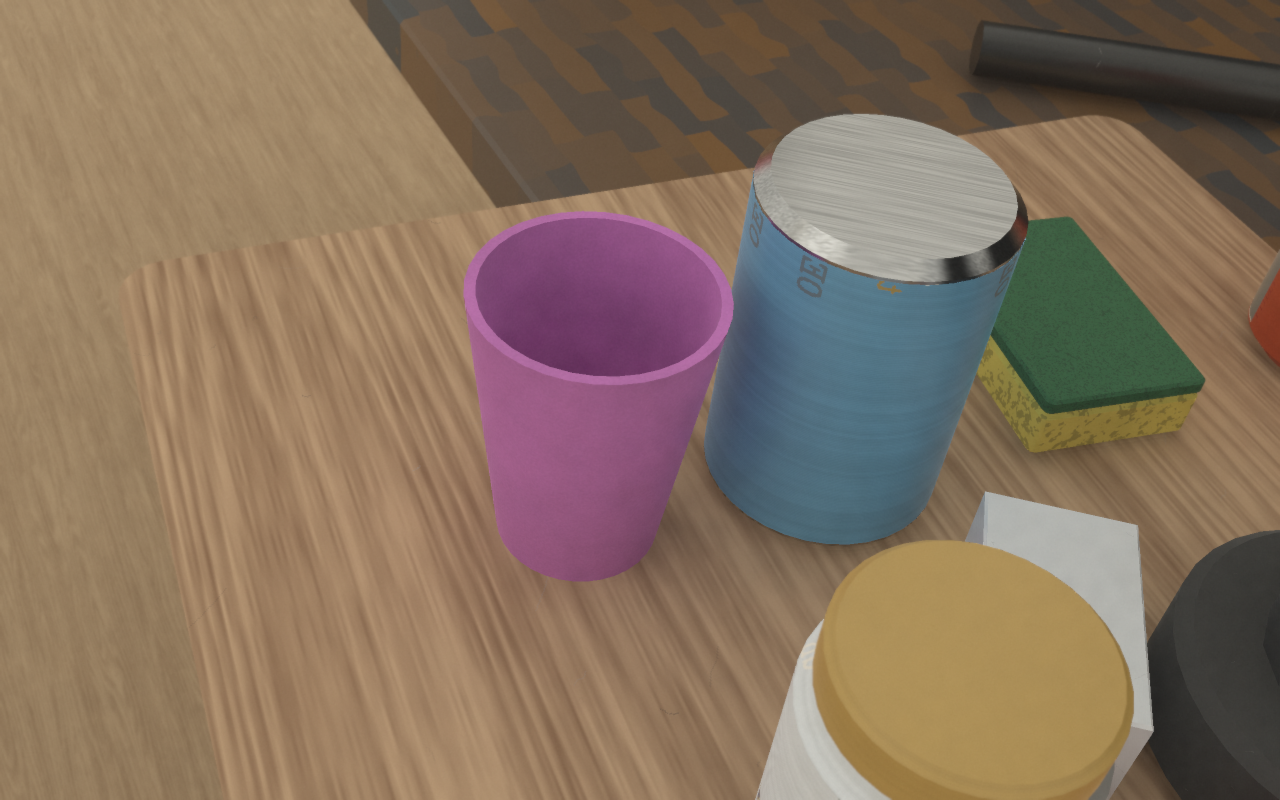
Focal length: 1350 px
1. Is the can at (x=857, y=323) farther from the camera than the sponge at (x=1081, y=349), or is it the other way around?
the sponge
2. Which object, the surface at (x=603, y=10) or the cup at (x=582, y=431), has more distance to the camera?
the surface at (x=603, y=10)
3. Which of the surface at (x=1031, y=472) or the surface at (x=796, y=796) is the shorter distance from the camera?
the surface at (x=796, y=796)
4. In terms of distance from the camera, by what margin does the surface at (x=369, y=300) exceed the surface at (x=403, y=718)?
approx. 4.6 inches
5. what is distance between the surface at (x=1031, y=472) and the cup at (x=582, y=431)
approx. 7.0 inches
6. How much farther from the camera is the surface at (x=1272, y=505) than the surface at (x=878, y=362)?
approx. 3.5 inches
7. For the log: distance between the sponge at (x=1081, y=349) and the can at (x=857, y=323)?
approx. 5.5 inches
